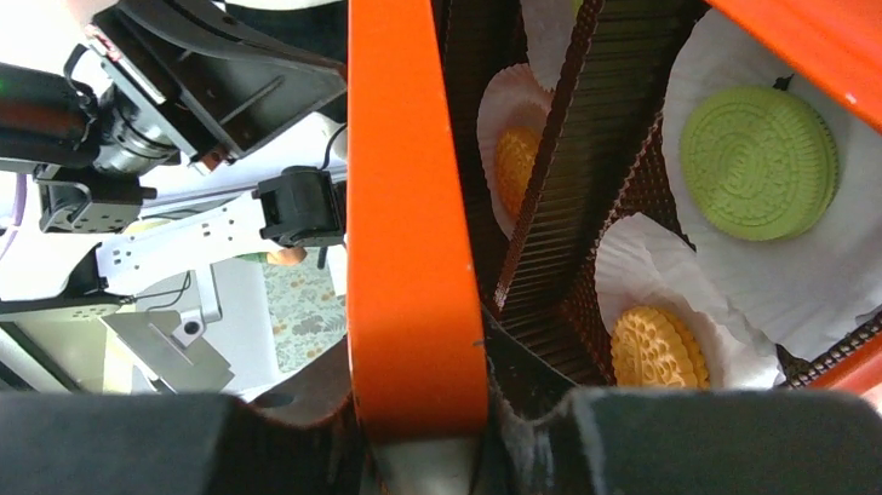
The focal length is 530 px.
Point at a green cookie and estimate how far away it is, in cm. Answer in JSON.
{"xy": [755, 144], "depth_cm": 15.1}
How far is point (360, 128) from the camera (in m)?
0.11
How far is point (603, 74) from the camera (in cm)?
19.3
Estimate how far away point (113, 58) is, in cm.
27.8
